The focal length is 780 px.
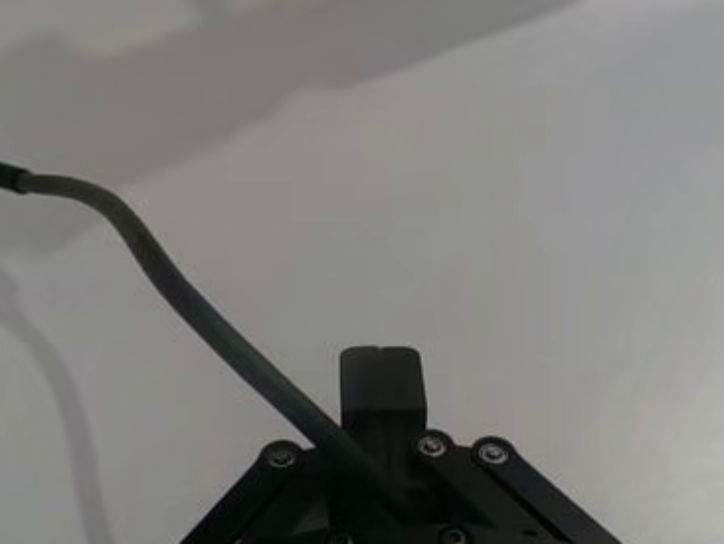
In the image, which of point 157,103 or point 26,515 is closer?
point 26,515

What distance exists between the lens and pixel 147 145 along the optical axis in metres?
0.273

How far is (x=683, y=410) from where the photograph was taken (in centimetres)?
21.2

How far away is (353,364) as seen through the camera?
0.536ft

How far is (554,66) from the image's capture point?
10.88 inches

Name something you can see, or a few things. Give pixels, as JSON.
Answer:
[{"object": "data cable", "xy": [200, 297]}]

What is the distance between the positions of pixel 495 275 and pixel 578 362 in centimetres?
3.6

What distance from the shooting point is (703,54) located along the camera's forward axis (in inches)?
10.77

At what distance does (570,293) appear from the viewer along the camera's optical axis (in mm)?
232

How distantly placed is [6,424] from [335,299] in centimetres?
10.2

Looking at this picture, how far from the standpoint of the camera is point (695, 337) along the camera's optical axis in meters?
0.222

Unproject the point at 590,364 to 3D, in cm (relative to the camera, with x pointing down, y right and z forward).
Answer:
(2.6, 6.5, 22.0)

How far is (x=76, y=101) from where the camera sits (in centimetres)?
28.9

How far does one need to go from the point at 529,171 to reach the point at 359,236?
0.060m

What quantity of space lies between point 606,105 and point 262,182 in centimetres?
11.9

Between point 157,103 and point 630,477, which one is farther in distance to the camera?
point 157,103

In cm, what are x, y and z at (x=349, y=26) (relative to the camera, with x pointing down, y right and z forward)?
(-9.2, -0.5, 29.6)
